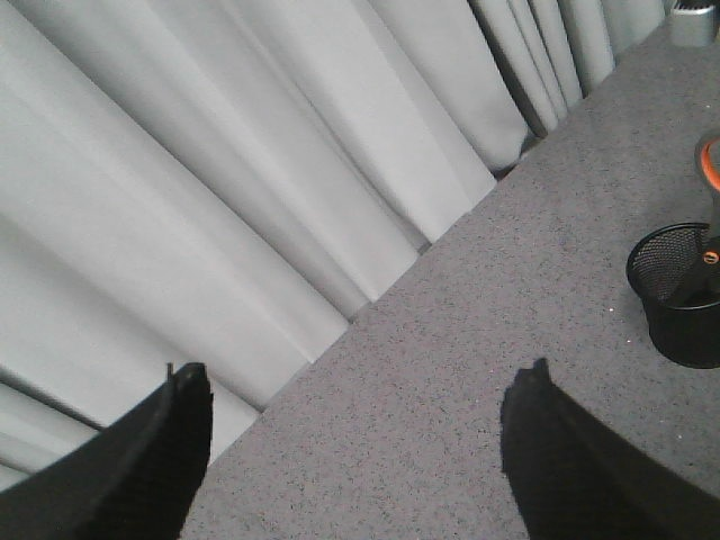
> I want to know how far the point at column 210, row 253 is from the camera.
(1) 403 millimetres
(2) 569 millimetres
2
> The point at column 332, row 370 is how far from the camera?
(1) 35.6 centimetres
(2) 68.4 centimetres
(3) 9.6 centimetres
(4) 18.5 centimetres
2
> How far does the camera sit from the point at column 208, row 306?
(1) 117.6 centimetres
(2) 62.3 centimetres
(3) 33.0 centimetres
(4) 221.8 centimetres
2
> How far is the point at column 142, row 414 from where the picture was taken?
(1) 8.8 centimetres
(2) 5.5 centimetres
1
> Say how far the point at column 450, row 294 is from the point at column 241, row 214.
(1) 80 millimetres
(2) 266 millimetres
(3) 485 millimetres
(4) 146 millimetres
2
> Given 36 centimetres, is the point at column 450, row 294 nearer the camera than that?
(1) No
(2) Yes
1
